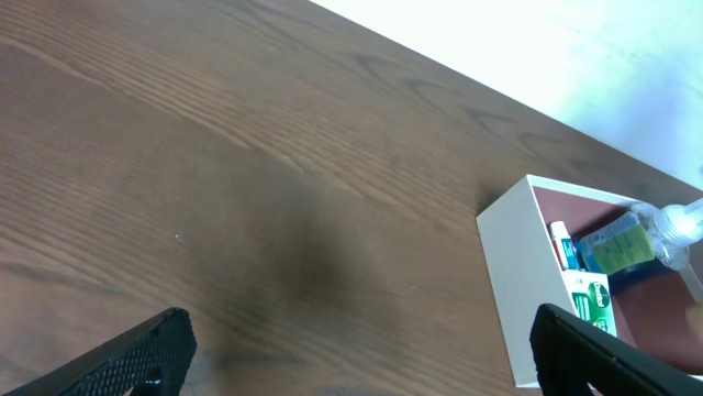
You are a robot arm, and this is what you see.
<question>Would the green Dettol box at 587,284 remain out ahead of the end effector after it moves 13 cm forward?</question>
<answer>Yep.</answer>
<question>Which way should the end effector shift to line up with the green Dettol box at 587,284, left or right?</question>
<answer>Right.</answer>
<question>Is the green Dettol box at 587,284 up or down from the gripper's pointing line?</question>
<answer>Down.</answer>
